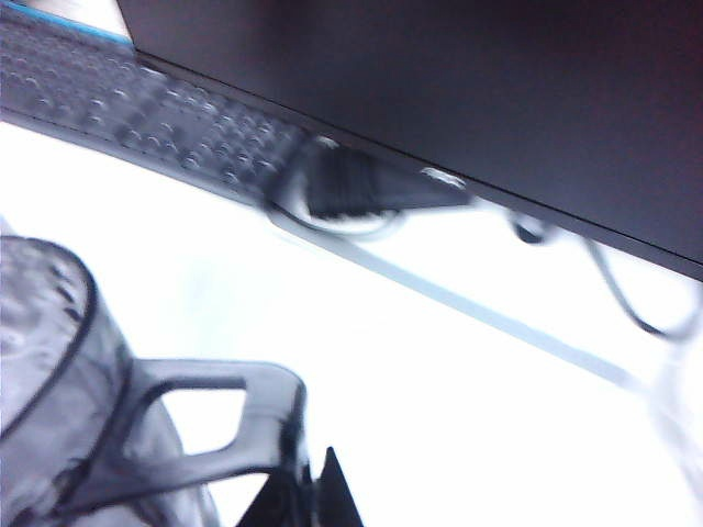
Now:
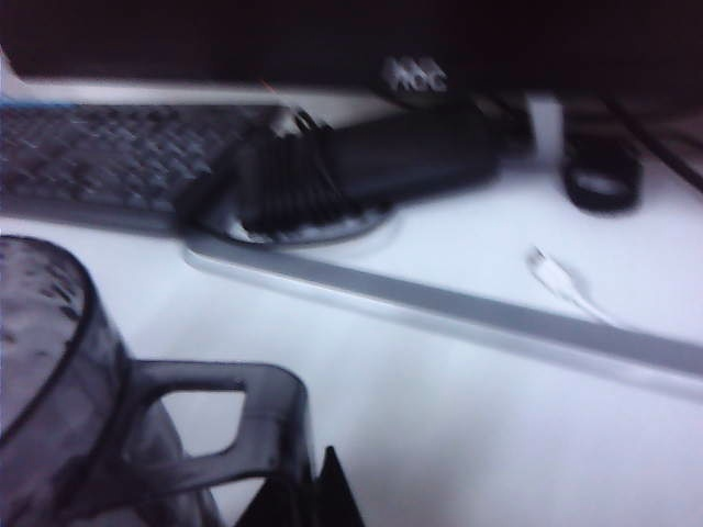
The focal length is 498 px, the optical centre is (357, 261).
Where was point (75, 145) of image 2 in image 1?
[161, 102]
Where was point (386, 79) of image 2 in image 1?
[427, 170]
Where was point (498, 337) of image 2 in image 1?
[458, 315]
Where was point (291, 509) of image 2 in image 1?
on the gripper
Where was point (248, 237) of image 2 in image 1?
[311, 220]
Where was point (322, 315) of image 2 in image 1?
[359, 284]
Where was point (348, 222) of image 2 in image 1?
[374, 218]
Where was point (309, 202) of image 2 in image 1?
[355, 207]
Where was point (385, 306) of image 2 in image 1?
[398, 286]
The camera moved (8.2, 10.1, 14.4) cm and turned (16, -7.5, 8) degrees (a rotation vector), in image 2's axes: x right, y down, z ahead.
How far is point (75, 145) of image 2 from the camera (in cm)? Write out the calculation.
Match in image 1: (161, 102)
Lens distortion: small
Without the rotation = (161, 102) rotated by (-16, 7.5, -8) degrees = (230, 271)
Shift in x = 230 - 75 = 155 px
Pixels from centre = 230 - 357 = -127 px
Depth = (focal length * move right - pixels from centre * move ahead) / shift = (498 * 8.2 - (-127) * 14.4) / 155 = (4083.6 - (-1828.8)) / 155 = 5912.4 / 155 = 38.1 cm
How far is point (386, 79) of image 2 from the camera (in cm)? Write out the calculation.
Match in image 1: (427, 170)
Lens distortion: small
Without the rotation = (427, 170) rotated by (-16, 7.5, -8) degrees = (490, 296)
Shift in y = 296 - 79 = 217 px
Pixels from centre = 296 - 261 = 35 px
Depth = (focal length * move down - pixels from centre * move ahead) / shift = (498 * 10.1 - 35 * 14.4) / 217 = (5029.8 - 504) / 217 = 4525.8 / 217 = 20.9 cm
